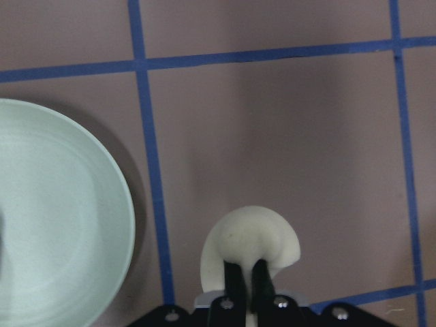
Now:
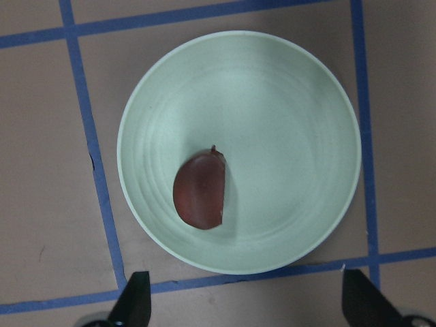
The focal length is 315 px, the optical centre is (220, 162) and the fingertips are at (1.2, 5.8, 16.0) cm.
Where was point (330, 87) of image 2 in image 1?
[103, 156]
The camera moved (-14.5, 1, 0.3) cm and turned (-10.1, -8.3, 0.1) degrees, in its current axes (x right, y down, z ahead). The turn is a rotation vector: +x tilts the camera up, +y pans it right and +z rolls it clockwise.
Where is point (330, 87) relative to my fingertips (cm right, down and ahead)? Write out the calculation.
Match in image 1: (103, 156)
Lens distortion: small
With the camera's turn undone = (103, 156) rotated by (10.1, 8.3, -0.1) degrees = (151, 101)
Disparity in x = 151 − 330 = -179 px
Pixels from centre = 151 − 220 = -69 px
Depth = (focal length × move right − pixels from centre × move ahead) / disparity = (315 × (-14.5) − (-69) × 0.3) / (-179) = (-4567.5 − (-20.7)) / (-179) = -4546.8 / (-179) = 25.4 cm
Right of the camera = (x − centre x) × depth / focal length = (330 − 220) × 25.4 / 315 = 8.9 cm
Down from the camera = (y − centre y) × depth / focal length = (87 − 162) × 25.4 / 315 = -6.0 cm
Offset = (right, down, depth) − fingertips = (8.9, -6.0, 25.4) − (1.2, 5.8, 16.0) = (7.7, -11.8, 9.4) cm
Would the fingertips close on that exact spot? no
